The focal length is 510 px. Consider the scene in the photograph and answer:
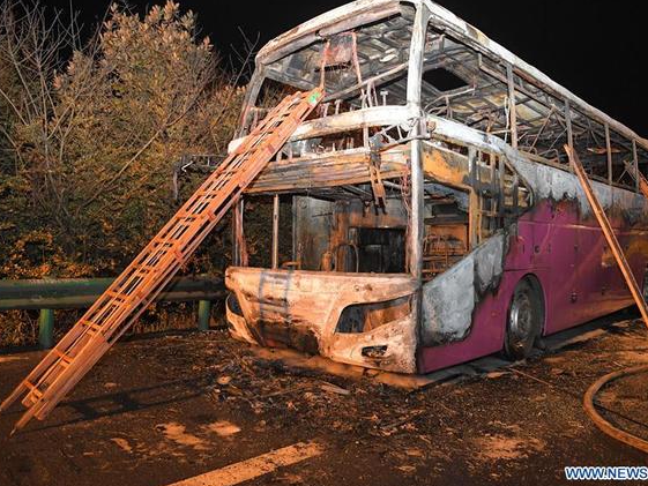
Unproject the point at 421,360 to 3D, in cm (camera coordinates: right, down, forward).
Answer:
(94, 114, 495)

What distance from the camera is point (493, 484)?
327 cm

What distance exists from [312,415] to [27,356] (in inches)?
154

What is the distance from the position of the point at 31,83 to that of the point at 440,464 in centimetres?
783

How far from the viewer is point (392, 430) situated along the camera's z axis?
162 inches

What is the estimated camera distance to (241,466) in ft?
11.2

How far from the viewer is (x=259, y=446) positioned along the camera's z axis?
374 centimetres

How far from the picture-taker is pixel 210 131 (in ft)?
31.9

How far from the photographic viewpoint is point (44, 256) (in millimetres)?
7293

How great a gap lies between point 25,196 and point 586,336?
29.4ft

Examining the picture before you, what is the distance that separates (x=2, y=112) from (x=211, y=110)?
11.4 feet

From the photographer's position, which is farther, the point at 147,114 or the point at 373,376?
the point at 147,114

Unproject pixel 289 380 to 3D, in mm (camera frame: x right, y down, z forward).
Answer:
(-365, 1447, 5386)

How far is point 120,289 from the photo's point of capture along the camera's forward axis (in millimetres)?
4710

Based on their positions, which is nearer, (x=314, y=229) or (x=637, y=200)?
(x=314, y=229)

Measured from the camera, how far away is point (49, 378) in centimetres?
430

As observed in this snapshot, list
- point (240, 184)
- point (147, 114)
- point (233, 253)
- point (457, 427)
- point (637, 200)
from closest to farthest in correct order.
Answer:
1. point (457, 427)
2. point (240, 184)
3. point (233, 253)
4. point (147, 114)
5. point (637, 200)

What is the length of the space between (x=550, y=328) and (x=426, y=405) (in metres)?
3.34

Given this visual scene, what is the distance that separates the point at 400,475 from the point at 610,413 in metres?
2.49

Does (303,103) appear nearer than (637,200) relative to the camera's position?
Yes

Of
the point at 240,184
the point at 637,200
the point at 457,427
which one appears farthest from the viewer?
the point at 637,200

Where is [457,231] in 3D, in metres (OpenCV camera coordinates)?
(1.98, -0.17, 7.58)

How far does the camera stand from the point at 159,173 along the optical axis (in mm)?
8162
